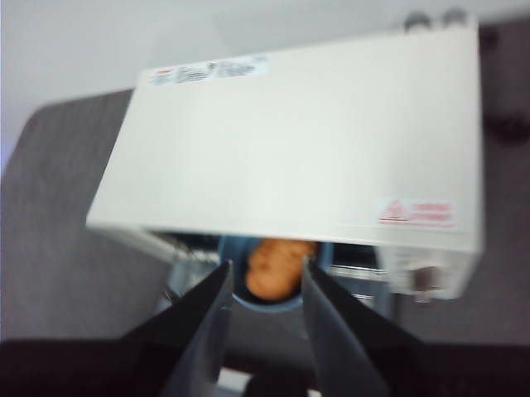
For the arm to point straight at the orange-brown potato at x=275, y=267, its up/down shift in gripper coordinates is 4.6 inches down.
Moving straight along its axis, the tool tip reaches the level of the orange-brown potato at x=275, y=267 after 7.4 inches.
